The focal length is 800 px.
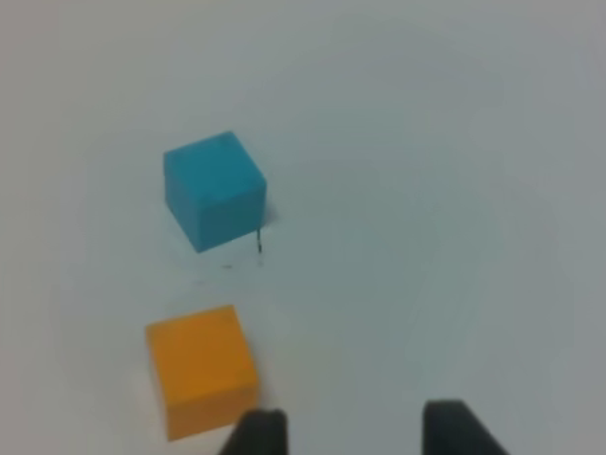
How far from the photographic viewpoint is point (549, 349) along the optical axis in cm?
41.7

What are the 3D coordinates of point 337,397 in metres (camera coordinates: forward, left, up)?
(0.389, -0.017, -0.082)

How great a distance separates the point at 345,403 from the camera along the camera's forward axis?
388mm

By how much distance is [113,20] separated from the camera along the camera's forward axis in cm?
55.2

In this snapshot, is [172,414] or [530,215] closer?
[172,414]

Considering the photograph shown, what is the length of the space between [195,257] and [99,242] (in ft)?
0.17

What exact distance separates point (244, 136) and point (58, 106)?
0.11 m

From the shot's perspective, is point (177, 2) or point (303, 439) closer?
point (303, 439)

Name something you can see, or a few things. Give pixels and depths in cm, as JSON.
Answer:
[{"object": "blue cube", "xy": [213, 188], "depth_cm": 41.2}, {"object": "orange cube", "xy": [203, 367], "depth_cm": 35.2}]

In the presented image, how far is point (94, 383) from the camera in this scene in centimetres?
38.2

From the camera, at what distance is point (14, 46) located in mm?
526

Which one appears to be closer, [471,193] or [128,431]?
[128,431]

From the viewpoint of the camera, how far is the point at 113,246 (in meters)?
0.43

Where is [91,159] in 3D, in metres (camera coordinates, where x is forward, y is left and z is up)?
(0.471, 0.122, 0.039)

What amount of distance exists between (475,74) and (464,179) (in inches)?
3.93

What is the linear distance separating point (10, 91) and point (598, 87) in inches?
15.10

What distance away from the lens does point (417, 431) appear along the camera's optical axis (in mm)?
382

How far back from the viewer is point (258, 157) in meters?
0.48
